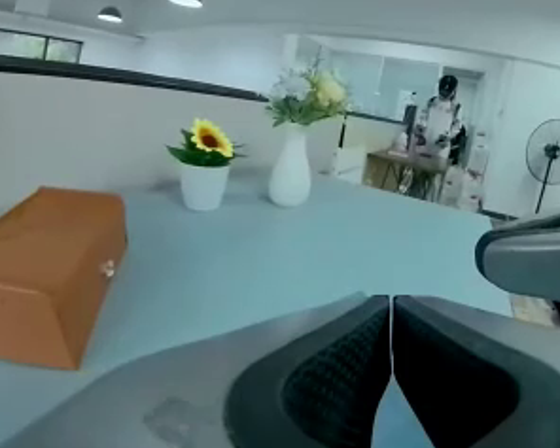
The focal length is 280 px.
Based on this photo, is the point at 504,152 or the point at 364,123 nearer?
the point at 364,123

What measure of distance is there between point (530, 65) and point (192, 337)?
13.014ft

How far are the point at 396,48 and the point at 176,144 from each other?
3990 millimetres

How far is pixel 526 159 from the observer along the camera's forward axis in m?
2.48

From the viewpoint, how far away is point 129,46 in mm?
5200

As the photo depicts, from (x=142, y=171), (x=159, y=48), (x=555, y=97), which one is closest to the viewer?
(x=142, y=171)

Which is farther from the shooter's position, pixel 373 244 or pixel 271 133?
pixel 271 133

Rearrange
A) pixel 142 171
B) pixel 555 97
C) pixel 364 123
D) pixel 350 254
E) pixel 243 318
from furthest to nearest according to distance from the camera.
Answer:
pixel 555 97
pixel 364 123
pixel 142 171
pixel 350 254
pixel 243 318

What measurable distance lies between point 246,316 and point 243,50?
495.7cm

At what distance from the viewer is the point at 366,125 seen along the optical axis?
5.925ft

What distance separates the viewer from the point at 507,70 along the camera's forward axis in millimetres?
2310

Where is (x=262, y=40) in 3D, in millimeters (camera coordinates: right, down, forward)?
(-450, -2831, 4065)

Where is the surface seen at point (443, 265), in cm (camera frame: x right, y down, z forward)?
(29.1, 8.9, 47.3)

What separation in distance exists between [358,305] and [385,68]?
4.49m

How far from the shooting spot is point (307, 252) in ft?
1.67

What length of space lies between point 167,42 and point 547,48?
6511 mm

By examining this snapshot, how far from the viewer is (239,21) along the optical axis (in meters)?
4.08

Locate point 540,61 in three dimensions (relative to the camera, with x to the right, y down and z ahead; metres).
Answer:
(2.927, -1.834, 2.014)

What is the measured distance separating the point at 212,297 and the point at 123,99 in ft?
1.60

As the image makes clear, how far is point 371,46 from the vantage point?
3.60 m

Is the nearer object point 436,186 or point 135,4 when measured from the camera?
point 436,186

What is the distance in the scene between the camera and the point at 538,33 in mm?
1908

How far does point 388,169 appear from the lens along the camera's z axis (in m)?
2.08
